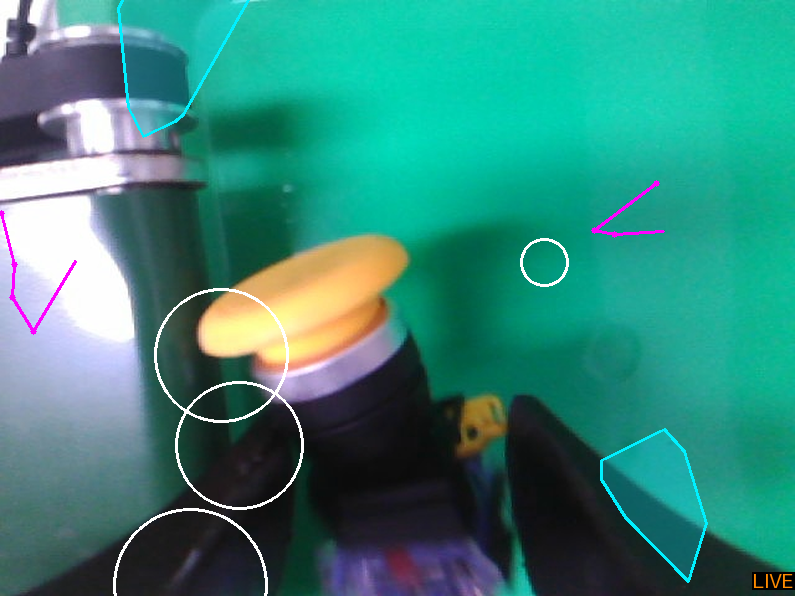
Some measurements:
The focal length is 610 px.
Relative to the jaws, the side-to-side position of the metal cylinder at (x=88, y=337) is 6 cm left.
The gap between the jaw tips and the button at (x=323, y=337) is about 3 cm.
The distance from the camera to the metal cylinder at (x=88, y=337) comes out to 11 cm.
